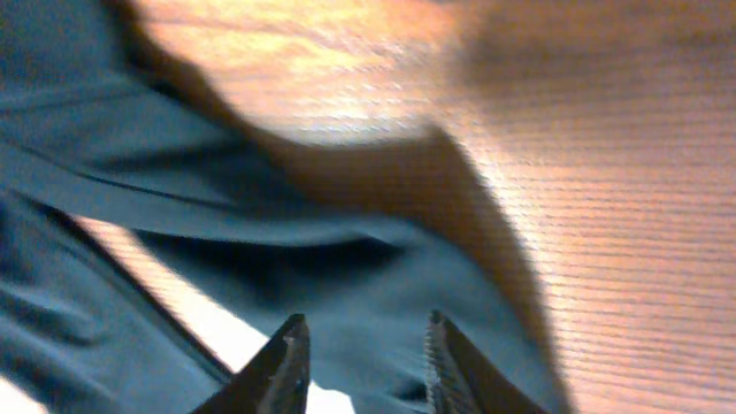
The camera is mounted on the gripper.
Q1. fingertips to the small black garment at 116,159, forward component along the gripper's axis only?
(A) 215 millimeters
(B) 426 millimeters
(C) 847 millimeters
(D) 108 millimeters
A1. (D) 108 millimeters

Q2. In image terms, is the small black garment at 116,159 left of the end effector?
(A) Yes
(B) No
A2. (A) Yes

